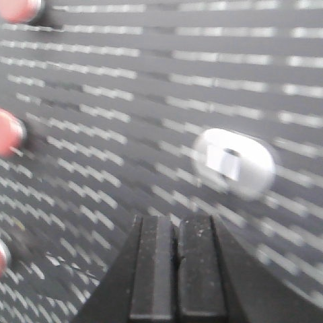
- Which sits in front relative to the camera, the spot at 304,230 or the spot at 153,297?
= spot at 153,297
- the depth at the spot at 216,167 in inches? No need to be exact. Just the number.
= 9
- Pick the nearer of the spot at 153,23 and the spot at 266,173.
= spot at 266,173
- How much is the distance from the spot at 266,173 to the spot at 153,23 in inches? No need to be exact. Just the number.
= 5
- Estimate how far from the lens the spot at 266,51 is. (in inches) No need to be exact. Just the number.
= 8
